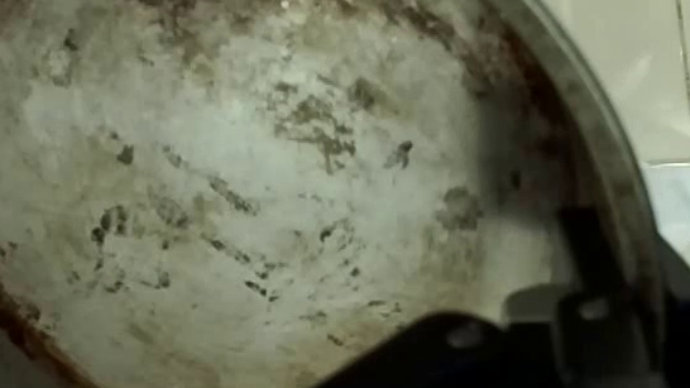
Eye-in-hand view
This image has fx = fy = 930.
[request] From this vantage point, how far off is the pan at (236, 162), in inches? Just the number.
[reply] 7.8
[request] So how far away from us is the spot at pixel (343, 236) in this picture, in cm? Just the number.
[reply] 20.0
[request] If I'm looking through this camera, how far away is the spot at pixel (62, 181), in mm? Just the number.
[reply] 207
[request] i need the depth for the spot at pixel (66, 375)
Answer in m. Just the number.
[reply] 0.222
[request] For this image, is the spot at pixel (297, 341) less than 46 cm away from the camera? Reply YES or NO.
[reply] YES
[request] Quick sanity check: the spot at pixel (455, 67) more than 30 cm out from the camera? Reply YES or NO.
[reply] NO
